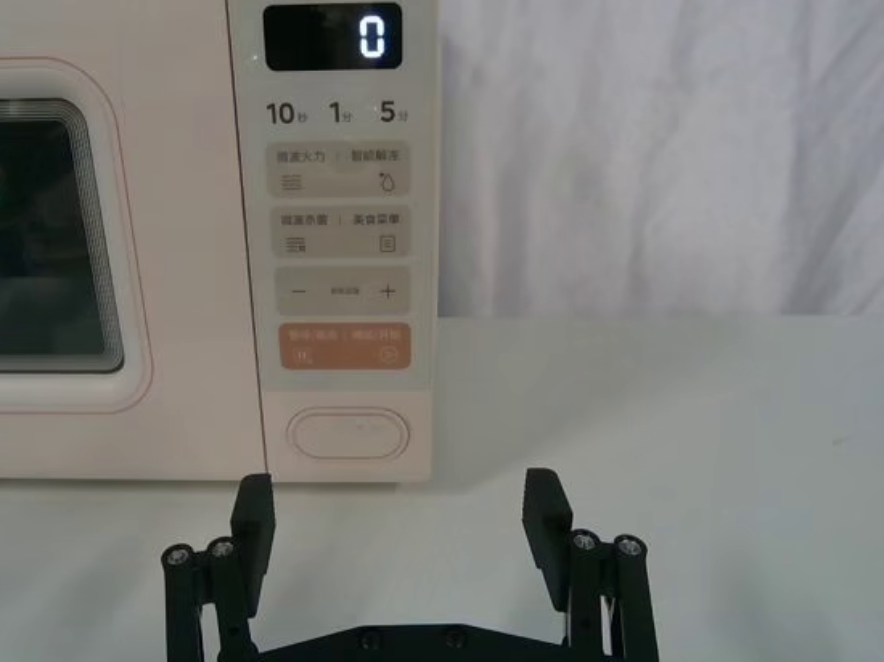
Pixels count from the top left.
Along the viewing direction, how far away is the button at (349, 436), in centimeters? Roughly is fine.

30

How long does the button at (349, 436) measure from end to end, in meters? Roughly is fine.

0.06

